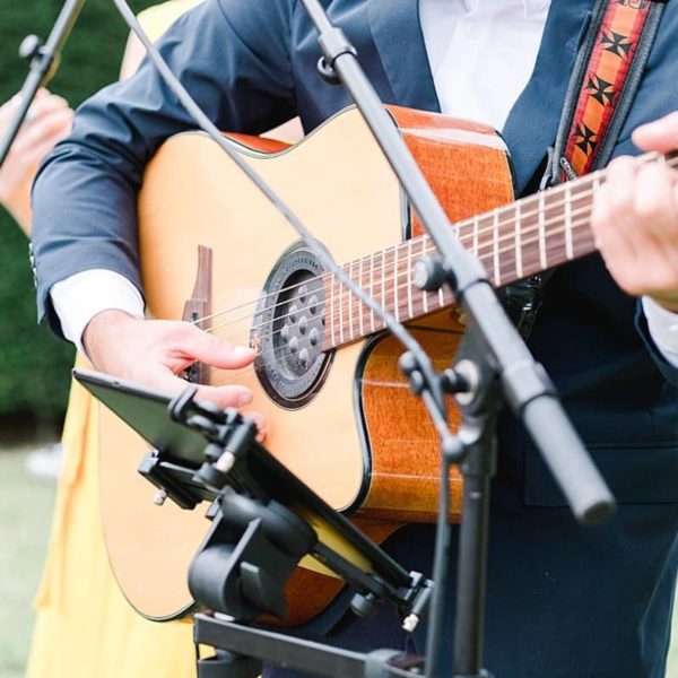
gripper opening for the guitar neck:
0.05m
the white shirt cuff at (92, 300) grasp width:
0.07m
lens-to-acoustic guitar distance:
1.61m
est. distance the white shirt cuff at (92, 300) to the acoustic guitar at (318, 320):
0.24m
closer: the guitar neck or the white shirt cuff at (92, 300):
The guitar neck
